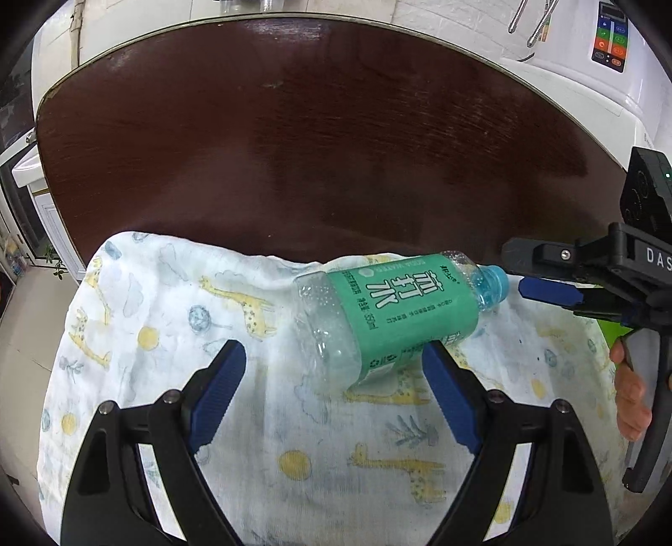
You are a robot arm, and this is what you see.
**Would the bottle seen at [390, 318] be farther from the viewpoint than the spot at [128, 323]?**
No

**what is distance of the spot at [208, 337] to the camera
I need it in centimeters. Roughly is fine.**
I'd say 15 cm.

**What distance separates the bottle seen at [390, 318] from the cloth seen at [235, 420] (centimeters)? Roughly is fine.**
That's roughly 10 cm.

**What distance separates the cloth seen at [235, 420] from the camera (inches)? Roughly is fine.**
The camera is 5 in from the cloth seen at [235, 420].

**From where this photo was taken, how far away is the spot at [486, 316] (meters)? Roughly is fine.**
Close to 0.19 m.

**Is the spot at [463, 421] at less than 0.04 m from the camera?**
No

